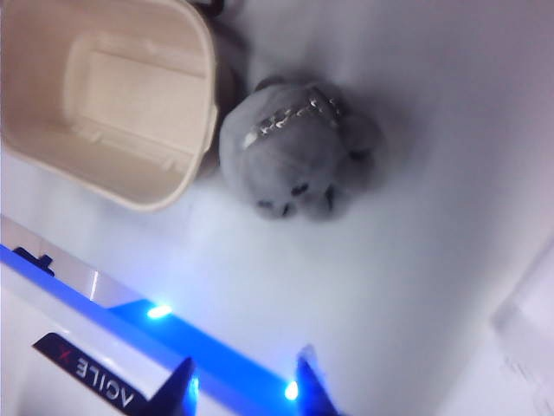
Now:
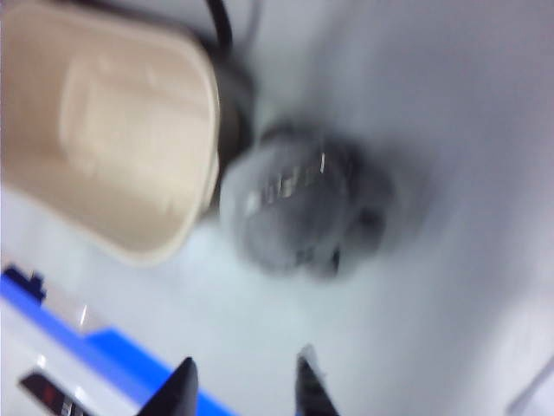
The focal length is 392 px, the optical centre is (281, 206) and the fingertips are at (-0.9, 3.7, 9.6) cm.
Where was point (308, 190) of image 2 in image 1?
[300, 126]
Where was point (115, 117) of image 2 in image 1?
[116, 87]
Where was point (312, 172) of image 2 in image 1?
[303, 109]
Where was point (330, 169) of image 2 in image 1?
[320, 107]
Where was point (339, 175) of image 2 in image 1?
[329, 115]
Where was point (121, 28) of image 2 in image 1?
out of view
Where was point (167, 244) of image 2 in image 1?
[171, 194]
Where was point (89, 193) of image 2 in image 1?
[94, 156]
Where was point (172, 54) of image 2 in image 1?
[169, 10]
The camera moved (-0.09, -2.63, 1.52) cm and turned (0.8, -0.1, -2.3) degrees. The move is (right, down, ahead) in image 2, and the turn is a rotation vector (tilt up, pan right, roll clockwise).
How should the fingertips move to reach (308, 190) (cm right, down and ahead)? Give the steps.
In image 1: (300, 126)
Lens distortion: small
Without the rotation = (300, 126) rotated by (-0.8, 0.1, 2.3) degrees = (304, 133)
Shift in y = 133 - 190 = -57 px
Pixels from centre = 133 - 206 = -73 px
Depth = (focal length · move down - pixels from centre · move ahead) / shift = (392 · (-2.63) - (-73) · 1.52) / (-57) = (-1030.96 - (-110.96)) / (-57) = -920 / (-57) = 16.1 cm
Right of the camera = (x - centre x) · depth / focal length = (308 - 281) · 16.1 / 392 = 1.1 cm
Down from the camera = (y - centre y) · depth / focal length = (190 - 206) · 16.1 / 392 = -0.7 cm
From the fingertips = (right, down, depth) - fingertips = (1.1, -0.7, 16.1) - (-0.9, 3.7, 9.6) = (2.0, -4.4, 6.5) cm
Between the fingers? no
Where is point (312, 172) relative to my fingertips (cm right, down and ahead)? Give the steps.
In image 1: (303, 109)
Lens distortion: small
Without the rotation = (303, 109) rotated by (-0.8, 0.1, 2.3) degrees = (307, 116)
Shift in y = 116 - 172 = -56 px
Pixels from centre = 116 - 206 = -90 px
Depth = (focal length · move down - pixels from centre · move ahead) / shift = (392 · (-2.63) - (-90) · 1.52) / (-56) = (-1030.96 - (-136.8)) / (-56) = -894.16 / (-56) = 16.0 cm
Right of the camera = (x - centre x) · depth / focal length = (312 - 281) · 16.0 / 392 = 1.3 cm
Down from the camera = (y - centre y) · depth / focal length = (172 - 206) · 16.0 / 392 = -1.4 cm
From the fingertips = (right, down, depth) - fingertips = (1.3, -1.4, 16.0) - (-0.9, 3.7, 9.6) = (2.2, -5.1, 6.4) cm
Between the fingers? no
